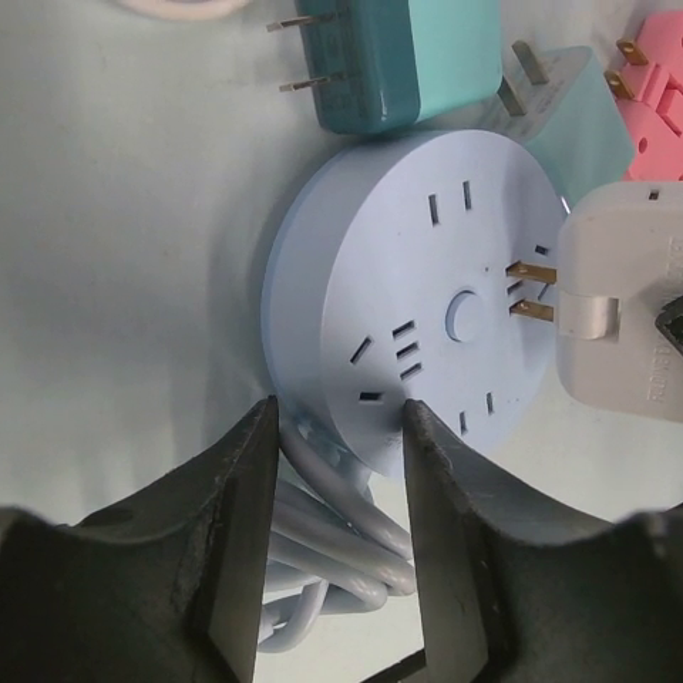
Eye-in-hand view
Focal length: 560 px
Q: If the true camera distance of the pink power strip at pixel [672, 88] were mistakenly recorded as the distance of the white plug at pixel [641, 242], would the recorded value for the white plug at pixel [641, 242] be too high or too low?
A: Too high
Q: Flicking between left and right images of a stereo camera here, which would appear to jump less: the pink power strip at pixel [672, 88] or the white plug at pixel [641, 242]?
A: The pink power strip
